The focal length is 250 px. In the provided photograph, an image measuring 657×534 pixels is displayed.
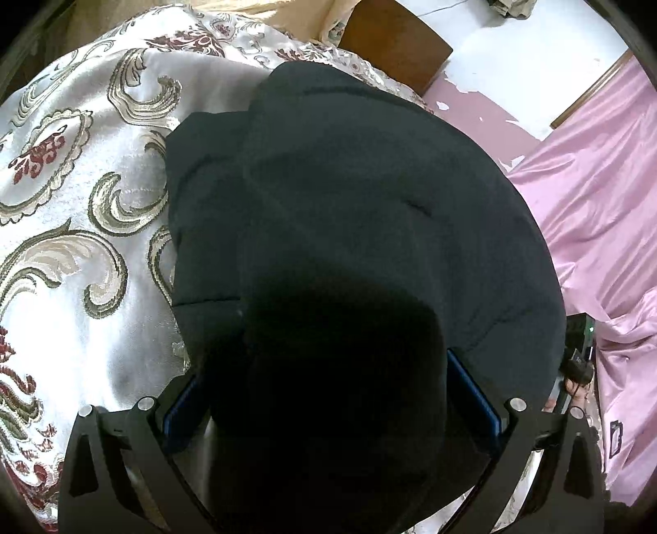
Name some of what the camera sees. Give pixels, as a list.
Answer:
- wooden headboard (394, 45)
- white floral bedspread (74, 206)
- dark navy padded garment (349, 197)

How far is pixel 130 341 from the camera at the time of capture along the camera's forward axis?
71 millimetres

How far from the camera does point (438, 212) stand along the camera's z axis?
11.1cm

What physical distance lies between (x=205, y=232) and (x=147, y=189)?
0.052 meters

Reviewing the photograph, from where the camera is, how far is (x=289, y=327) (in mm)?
81

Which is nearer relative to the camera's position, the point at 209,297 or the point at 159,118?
the point at 209,297

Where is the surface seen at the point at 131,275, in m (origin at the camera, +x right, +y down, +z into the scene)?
(-0.084, 0.000, 0.082)

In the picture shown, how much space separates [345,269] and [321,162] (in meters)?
0.048

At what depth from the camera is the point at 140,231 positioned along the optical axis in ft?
0.304

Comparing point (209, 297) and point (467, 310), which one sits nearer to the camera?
point (209, 297)

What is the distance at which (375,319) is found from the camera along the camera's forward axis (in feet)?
0.261

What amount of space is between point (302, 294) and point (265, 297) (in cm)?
1.2

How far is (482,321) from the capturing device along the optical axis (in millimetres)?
112

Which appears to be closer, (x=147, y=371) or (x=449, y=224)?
(x=147, y=371)

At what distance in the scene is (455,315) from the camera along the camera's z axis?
0.107 metres

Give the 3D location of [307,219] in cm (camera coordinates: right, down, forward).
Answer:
(-0.8, -2.0, 8.7)

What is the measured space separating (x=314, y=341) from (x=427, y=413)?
47 mm

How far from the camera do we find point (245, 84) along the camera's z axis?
0.157 m
